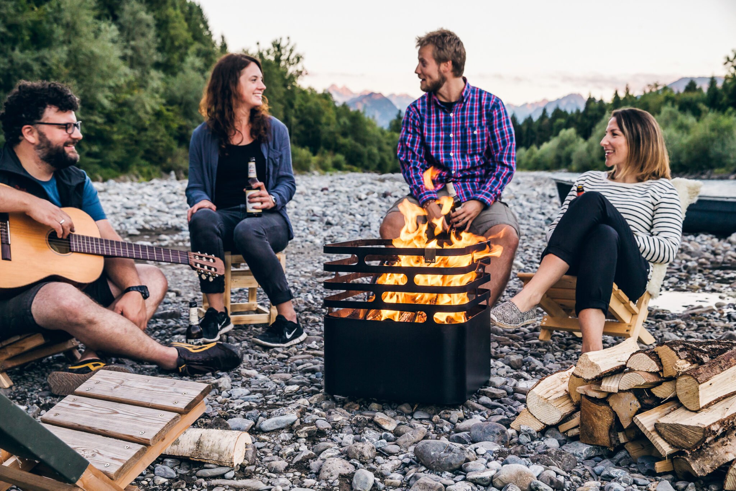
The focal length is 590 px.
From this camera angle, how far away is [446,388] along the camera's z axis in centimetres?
307

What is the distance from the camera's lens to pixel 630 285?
153 inches

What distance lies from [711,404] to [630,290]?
1.59 meters

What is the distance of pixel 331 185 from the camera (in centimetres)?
1917

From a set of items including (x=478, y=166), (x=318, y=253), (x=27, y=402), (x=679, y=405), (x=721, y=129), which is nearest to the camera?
(x=679, y=405)

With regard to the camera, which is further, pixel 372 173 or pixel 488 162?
pixel 372 173

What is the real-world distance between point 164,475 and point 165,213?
9.96 meters

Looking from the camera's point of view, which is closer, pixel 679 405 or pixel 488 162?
pixel 679 405

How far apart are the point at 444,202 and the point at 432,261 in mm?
1187

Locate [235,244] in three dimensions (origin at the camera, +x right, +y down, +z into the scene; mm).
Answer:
(-994, -4, 4414)

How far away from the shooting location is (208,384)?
3.07 meters

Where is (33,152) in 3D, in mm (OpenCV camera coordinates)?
(-2128, -593, 3729)

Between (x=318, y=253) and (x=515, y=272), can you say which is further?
(x=318, y=253)

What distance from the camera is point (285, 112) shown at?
51.6m

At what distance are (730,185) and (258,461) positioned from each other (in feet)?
58.9

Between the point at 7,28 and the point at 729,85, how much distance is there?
1691 inches

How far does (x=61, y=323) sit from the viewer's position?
339 cm

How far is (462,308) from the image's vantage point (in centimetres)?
302

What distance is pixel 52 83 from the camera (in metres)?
3.86

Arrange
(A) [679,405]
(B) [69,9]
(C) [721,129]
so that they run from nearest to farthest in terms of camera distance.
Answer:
(A) [679,405]
(B) [69,9]
(C) [721,129]

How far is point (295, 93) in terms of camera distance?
55.5 meters

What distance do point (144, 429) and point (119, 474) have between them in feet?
0.78

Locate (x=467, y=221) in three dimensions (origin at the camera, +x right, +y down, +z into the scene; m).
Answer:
(0.74, -0.18, 4.38)
